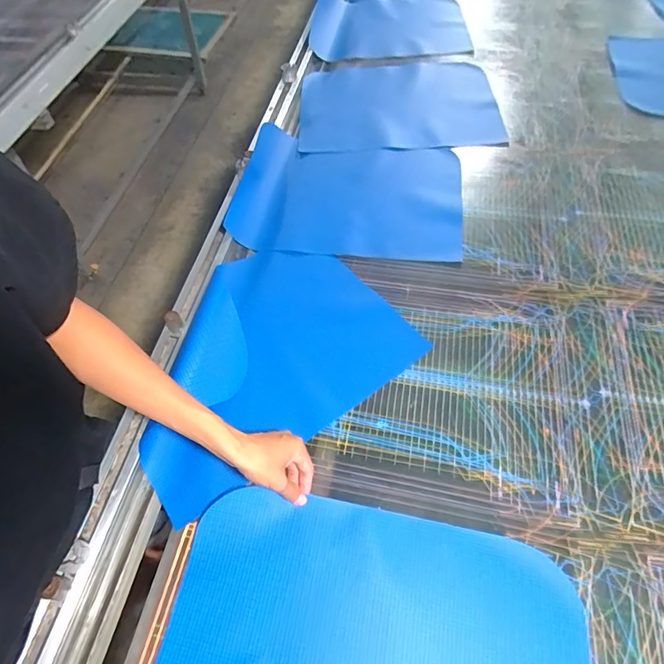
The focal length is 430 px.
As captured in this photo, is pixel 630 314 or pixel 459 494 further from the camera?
pixel 630 314

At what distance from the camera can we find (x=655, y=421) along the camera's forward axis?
64.9 centimetres

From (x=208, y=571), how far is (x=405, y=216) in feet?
2.401

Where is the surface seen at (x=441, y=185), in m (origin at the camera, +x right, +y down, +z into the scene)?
(0.227, -0.304, 0.954)

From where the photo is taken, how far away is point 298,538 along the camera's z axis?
53.5 centimetres

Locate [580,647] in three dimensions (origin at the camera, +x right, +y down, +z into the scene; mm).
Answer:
(279, 357, 486)

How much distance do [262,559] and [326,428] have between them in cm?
19.6

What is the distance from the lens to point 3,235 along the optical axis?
28.7 cm

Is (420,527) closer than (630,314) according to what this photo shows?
Yes

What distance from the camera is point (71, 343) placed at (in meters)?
0.391

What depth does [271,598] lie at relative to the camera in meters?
0.503

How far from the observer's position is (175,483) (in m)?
0.572

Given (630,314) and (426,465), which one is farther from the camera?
(630,314)

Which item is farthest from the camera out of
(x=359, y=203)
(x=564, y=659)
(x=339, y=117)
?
(x=339, y=117)

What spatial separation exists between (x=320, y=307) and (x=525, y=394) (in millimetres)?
364

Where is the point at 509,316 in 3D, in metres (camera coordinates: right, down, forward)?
(0.296, -0.023, 0.756)

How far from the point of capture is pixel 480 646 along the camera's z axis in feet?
1.597

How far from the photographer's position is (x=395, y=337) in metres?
0.743

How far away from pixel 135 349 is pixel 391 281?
1.620 feet

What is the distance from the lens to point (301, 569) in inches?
20.45

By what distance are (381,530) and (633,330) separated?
526 mm

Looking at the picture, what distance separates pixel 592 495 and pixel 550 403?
134 millimetres

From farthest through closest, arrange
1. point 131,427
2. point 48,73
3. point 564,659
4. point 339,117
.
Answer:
point 48,73 → point 339,117 → point 131,427 → point 564,659
